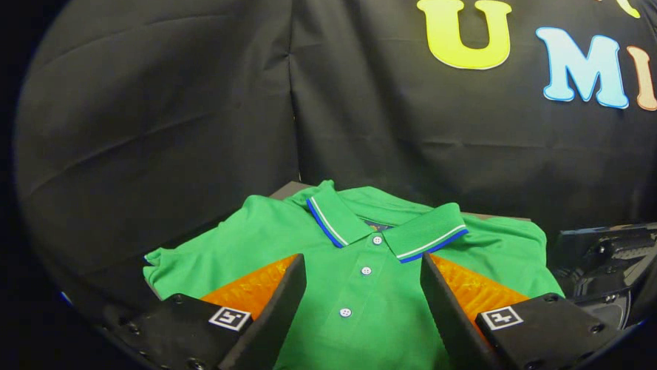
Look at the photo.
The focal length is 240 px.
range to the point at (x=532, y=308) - 5.5 centimeters.
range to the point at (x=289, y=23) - 70.2 centimeters.
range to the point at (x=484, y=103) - 60.7 centimeters.
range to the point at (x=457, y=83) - 62.6 centimeters.
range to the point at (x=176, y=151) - 59.5 centimeters.
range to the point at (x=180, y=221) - 65.5 centimeters.
